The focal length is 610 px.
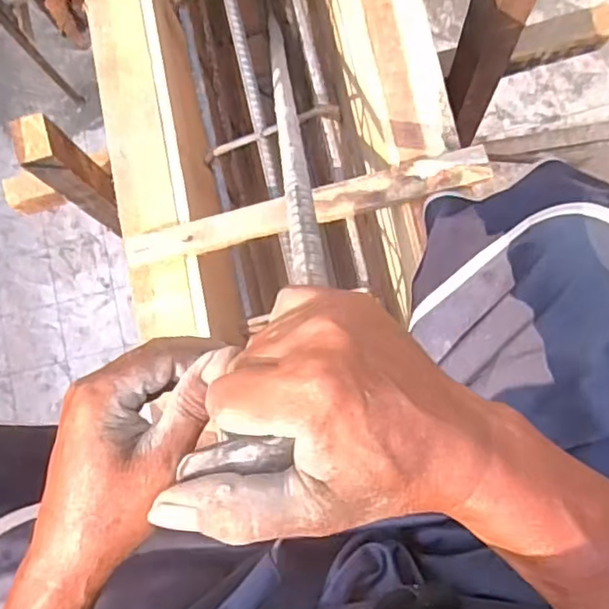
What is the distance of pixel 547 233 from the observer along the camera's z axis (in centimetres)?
43.2

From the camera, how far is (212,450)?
240mm

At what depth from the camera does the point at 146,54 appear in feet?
2.01

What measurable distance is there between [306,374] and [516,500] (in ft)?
0.35

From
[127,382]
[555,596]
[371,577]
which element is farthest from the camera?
[371,577]

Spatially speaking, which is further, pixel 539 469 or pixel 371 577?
pixel 371 577

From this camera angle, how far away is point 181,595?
46.2cm

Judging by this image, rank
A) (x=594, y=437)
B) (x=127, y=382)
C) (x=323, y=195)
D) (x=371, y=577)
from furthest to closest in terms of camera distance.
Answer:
(x=323, y=195) → (x=371, y=577) → (x=594, y=437) → (x=127, y=382)

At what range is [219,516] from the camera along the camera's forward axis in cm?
23.2

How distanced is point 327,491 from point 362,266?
395 millimetres

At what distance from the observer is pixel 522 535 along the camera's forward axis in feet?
0.86

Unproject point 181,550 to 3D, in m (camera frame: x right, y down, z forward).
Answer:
(-0.097, 0.195, 0.482)

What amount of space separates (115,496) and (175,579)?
21.1cm

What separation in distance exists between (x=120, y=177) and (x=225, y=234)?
5.19 inches

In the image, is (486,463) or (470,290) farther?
(470,290)

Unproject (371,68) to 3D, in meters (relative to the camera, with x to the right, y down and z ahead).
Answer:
(0.066, -0.232, 0.598)

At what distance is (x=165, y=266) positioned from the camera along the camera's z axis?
58.0cm

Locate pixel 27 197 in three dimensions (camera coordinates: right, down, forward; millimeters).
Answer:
(-460, -178, 1011)

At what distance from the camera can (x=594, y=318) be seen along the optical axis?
0.39 m

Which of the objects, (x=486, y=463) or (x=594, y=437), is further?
(x=594, y=437)

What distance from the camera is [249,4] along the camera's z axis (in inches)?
36.91

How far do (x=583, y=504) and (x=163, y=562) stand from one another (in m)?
0.33

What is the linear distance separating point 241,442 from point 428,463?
77 mm
